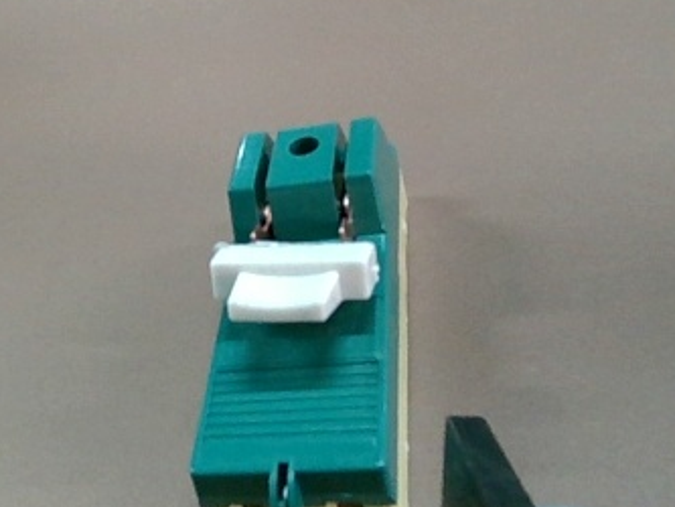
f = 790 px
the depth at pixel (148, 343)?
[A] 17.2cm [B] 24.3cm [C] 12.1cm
[B]
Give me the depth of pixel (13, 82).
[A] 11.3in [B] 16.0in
[B]
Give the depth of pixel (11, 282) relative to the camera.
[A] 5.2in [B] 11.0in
[B]
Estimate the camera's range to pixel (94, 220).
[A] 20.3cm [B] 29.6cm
[B]
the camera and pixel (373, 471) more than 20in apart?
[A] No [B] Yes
[A]
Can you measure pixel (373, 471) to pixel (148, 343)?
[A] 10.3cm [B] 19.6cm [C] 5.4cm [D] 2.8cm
[A]
